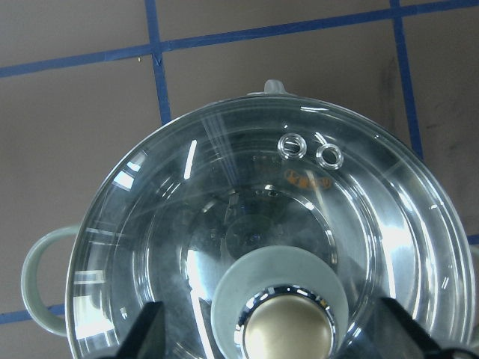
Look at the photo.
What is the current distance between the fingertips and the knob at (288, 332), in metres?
0.021

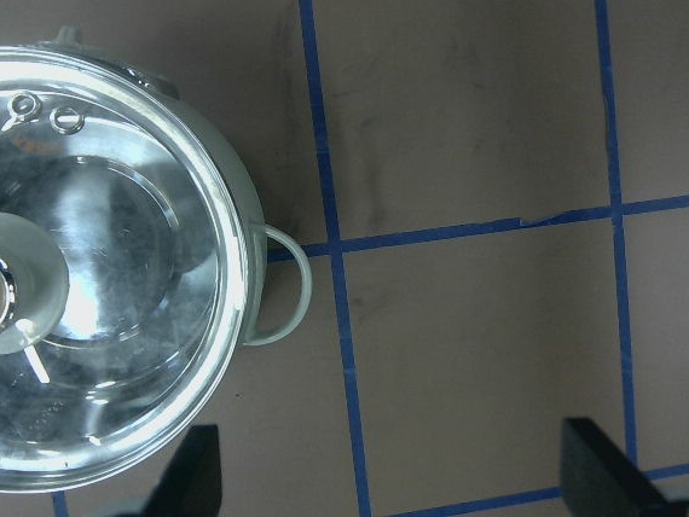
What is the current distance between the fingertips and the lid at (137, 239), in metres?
0.245

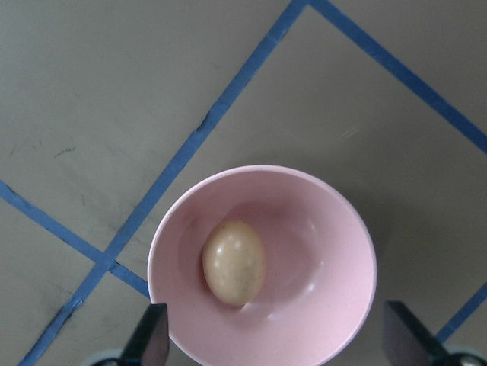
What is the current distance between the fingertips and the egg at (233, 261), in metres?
0.080

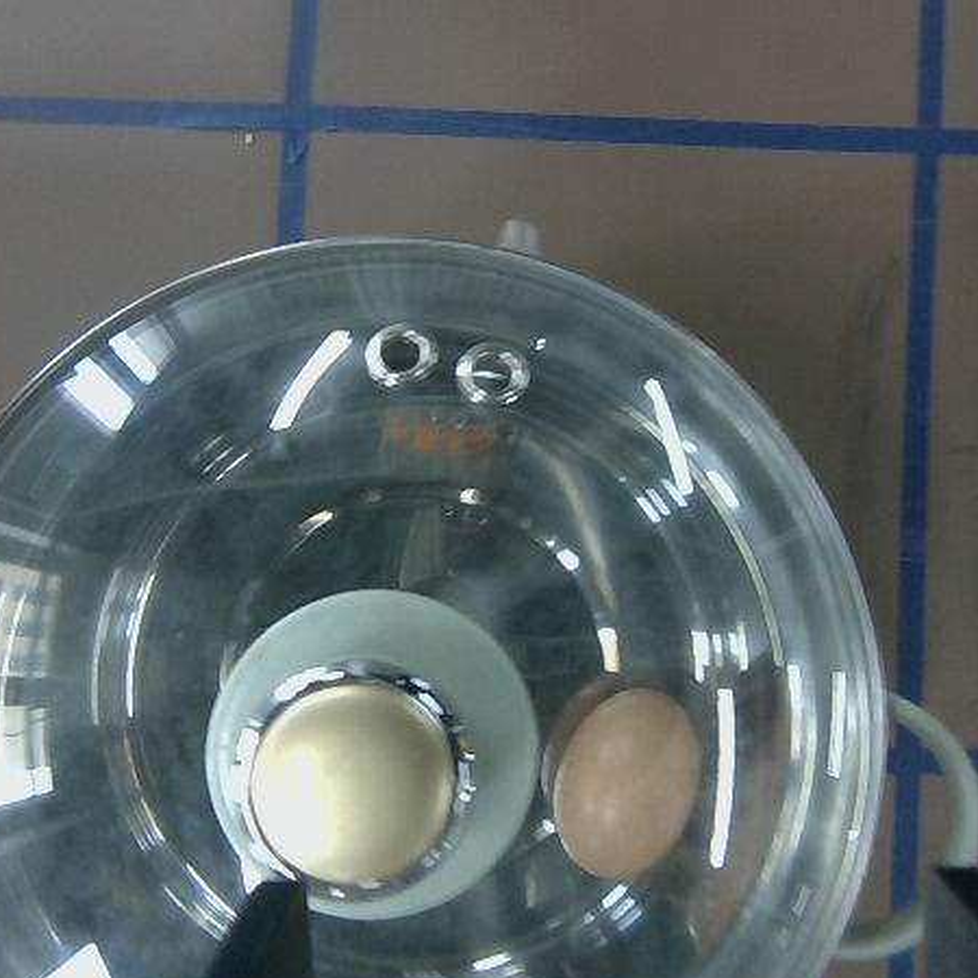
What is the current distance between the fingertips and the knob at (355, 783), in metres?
0.051

